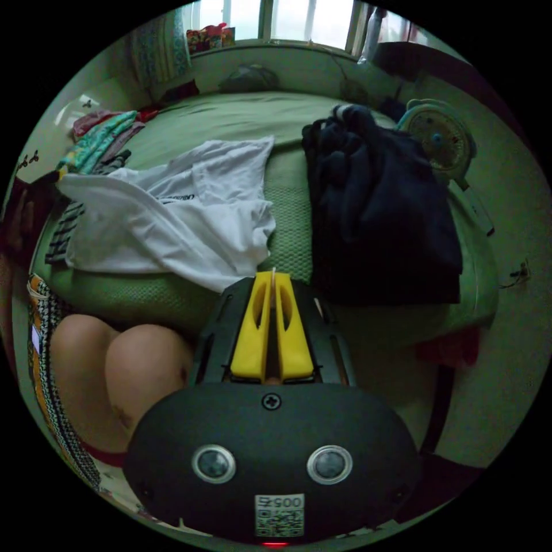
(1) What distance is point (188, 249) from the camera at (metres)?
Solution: 0.238
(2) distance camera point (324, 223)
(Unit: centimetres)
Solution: 16.3
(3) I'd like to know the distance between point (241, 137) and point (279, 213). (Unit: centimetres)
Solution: 34.0
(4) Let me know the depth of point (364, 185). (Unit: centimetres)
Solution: 12.1
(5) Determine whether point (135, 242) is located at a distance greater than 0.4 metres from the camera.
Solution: nope
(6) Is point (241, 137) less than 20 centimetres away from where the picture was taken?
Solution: nope
